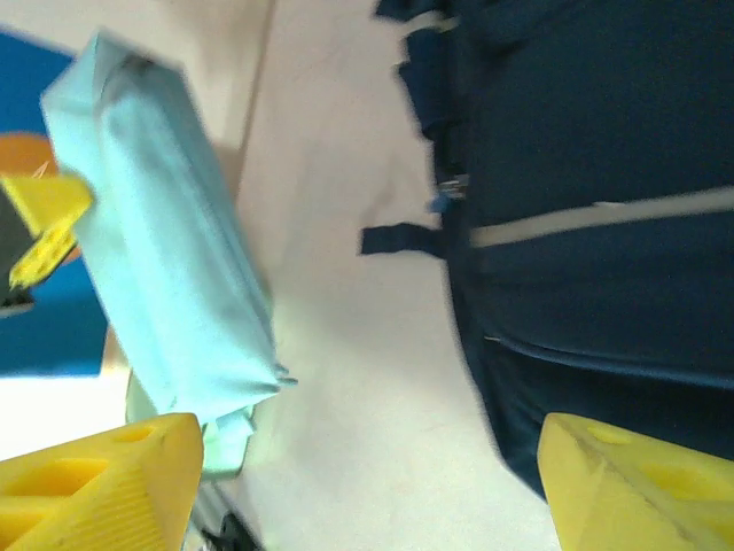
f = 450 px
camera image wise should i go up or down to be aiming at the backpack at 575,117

Up.

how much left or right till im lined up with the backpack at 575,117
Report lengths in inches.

Right: 3.2 inches.

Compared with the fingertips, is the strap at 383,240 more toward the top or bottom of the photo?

Top.

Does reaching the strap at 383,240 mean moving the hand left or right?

Right.

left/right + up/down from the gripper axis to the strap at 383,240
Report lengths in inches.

Right: 0.5 inches; down: 2.9 inches.

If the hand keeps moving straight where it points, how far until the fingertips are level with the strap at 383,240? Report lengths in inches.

Approx. 11.4 inches.

